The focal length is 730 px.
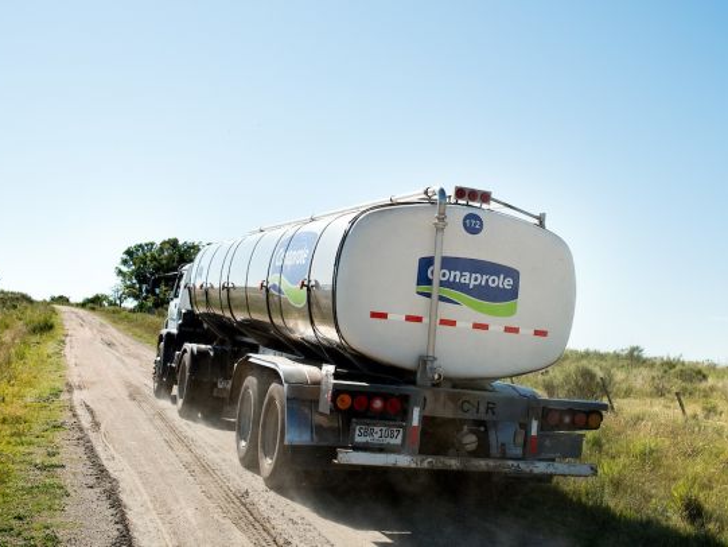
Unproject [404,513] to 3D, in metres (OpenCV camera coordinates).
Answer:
(0.39, 2.33, 7.03)

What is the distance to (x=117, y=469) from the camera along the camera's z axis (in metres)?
8.09

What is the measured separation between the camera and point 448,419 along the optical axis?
7.38 metres

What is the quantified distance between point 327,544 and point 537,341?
10.2 feet

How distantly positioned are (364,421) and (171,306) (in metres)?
10.8

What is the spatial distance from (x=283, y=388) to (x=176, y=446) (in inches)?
113

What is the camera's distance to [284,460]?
7370 mm

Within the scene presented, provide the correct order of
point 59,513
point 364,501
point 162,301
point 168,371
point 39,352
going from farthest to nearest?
1. point 39,352
2. point 162,301
3. point 168,371
4. point 364,501
5. point 59,513

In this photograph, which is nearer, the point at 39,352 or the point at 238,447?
the point at 238,447

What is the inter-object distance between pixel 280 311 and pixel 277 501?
2378mm

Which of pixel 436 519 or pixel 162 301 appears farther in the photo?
pixel 162 301

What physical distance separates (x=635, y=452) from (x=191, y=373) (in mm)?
7248

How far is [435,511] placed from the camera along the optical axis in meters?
7.18

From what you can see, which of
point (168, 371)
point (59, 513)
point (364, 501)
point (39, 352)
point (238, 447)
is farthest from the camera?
point (39, 352)

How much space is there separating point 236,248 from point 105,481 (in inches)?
189

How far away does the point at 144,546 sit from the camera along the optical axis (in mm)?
5579

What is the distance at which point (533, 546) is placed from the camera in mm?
6192

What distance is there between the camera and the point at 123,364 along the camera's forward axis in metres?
21.7

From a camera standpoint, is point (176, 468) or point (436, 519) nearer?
point (436, 519)

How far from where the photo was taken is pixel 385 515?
695 centimetres

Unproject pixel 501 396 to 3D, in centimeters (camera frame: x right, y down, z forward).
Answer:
(138, 124, 724)

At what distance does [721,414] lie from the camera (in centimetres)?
1740

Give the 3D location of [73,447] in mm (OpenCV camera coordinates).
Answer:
(-3621, 2173, 9133)
